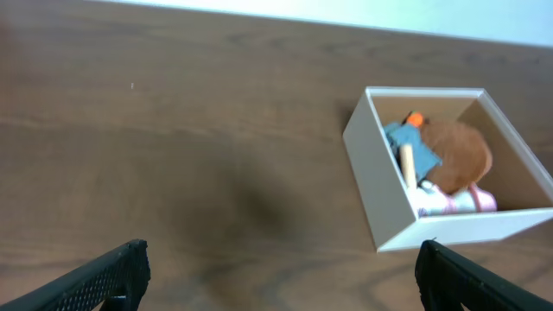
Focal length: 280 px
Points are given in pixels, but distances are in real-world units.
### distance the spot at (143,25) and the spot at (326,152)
As the crow flies, the spot at (143,25) to the spot at (326,152) is 444 millimetres.

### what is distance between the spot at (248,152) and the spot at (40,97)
The actual distance between the spot at (248,152) and the spot at (40,97) is close to 330 millimetres.

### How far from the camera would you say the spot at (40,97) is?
Along the camera's viewing axis, the spot at (40,97) is 423 millimetres out.

